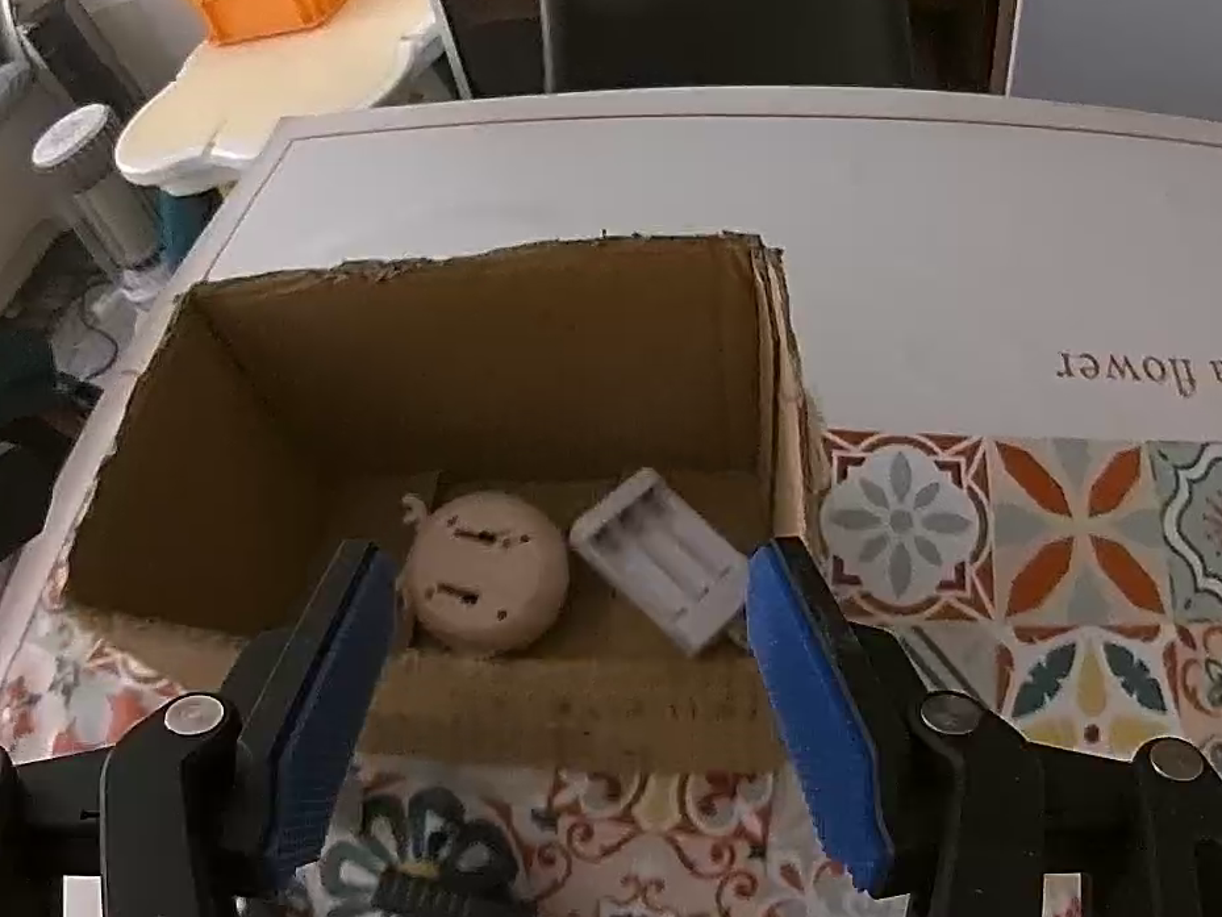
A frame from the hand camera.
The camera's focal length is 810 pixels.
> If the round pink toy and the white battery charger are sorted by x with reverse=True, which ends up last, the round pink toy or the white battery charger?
the round pink toy
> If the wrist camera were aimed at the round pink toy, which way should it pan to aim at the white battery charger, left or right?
right
